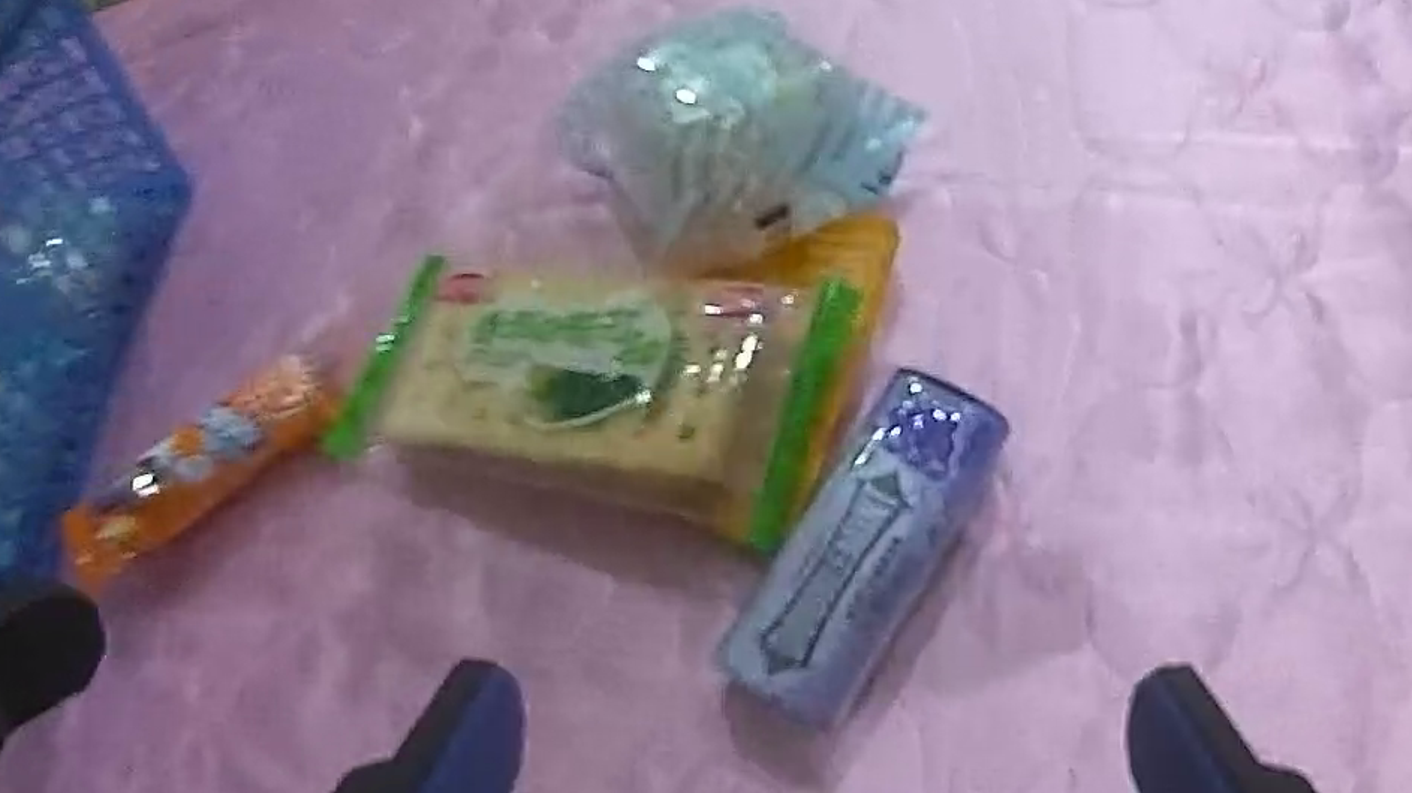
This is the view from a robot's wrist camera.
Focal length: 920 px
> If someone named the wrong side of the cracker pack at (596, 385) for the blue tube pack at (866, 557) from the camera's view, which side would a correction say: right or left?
right
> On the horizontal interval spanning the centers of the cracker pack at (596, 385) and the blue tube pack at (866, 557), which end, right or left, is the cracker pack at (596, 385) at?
left
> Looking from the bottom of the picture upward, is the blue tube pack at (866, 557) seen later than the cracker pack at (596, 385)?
no
